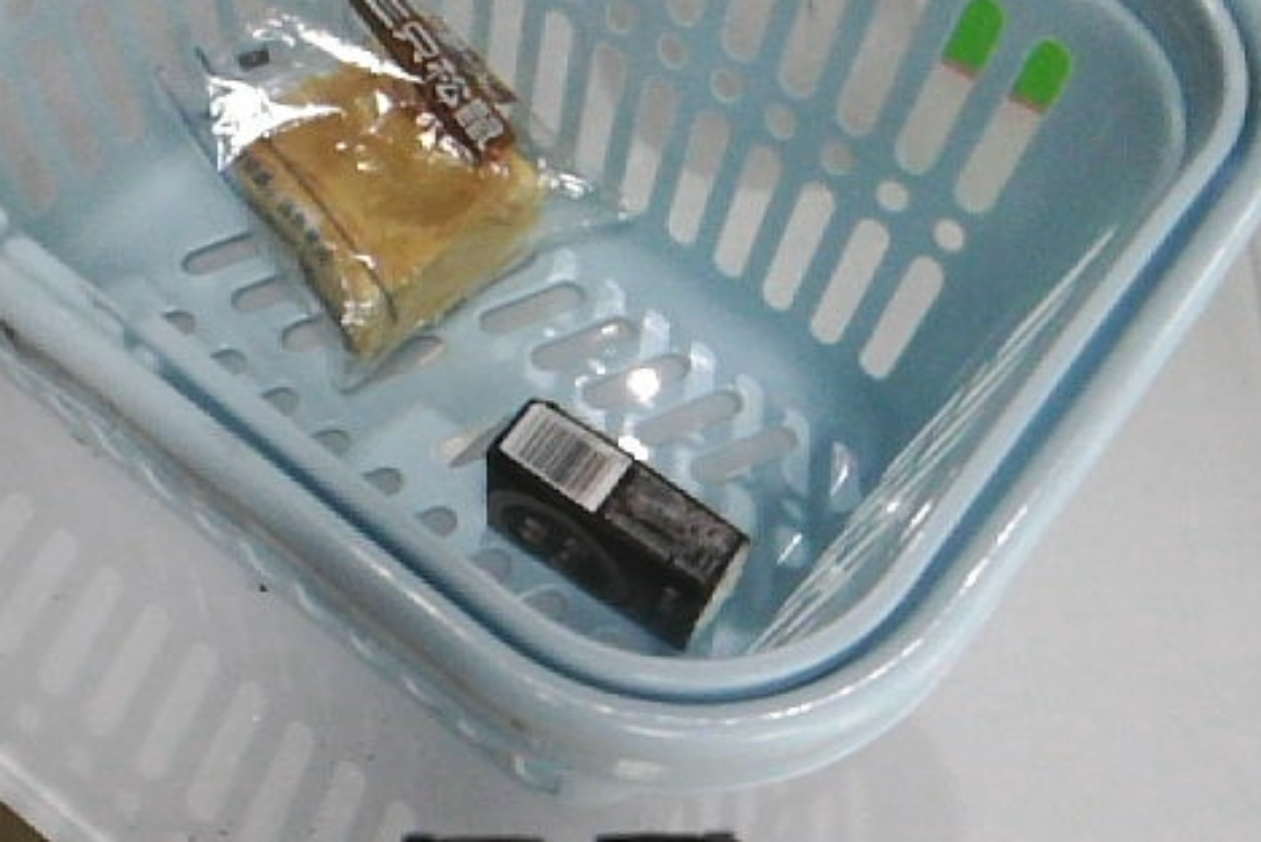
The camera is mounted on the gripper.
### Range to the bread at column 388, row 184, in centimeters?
Approximately 39.9 cm

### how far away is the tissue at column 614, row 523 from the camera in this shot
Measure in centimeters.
Approximately 35.3 cm

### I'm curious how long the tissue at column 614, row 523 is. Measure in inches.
Approximately 2.9 in

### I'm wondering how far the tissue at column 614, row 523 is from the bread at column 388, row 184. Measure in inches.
Approximately 5.1 in

